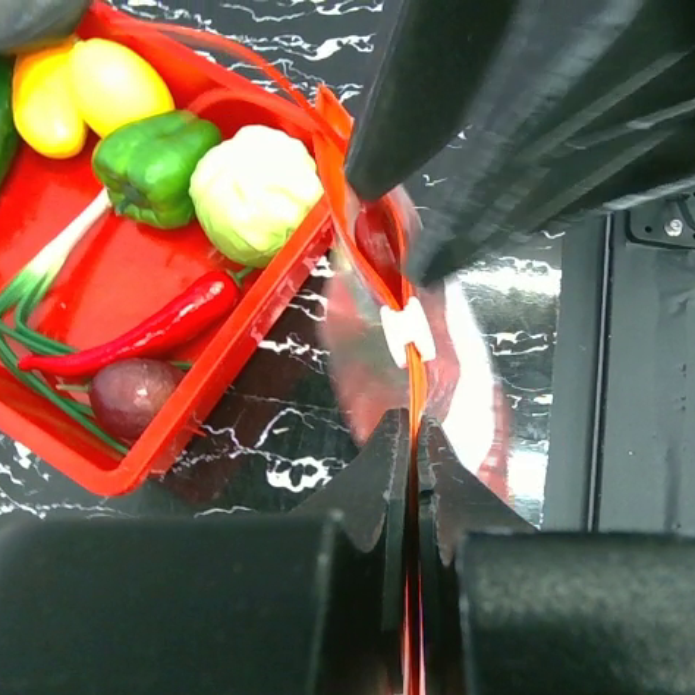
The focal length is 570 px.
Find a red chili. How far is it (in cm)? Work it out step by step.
Position in the image: (213, 293)
Edges: (53, 373), (238, 288)
Span in pixels = sqrt((238 - 53)**2 + (373 - 288)**2) = 204 px
Actual span ~ 14.1 cm
Distance = focal length * actual span / span in pixels = 570 * 14.1 / 204 = 39.4 cm
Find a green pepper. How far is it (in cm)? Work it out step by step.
Position in the image: (145, 162)
Edges: (132, 219), (169, 113)
Span in pixels = sqrt((169 - 132)**2 + (219 - 113)**2) = 112 px
Actual span ~ 8.5 cm
Distance = focal length * actual span / span in pixels = 570 * 8.5 / 112 = 43.3 cm
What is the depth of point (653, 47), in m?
0.098
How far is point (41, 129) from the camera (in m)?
0.443
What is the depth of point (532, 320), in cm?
45.7
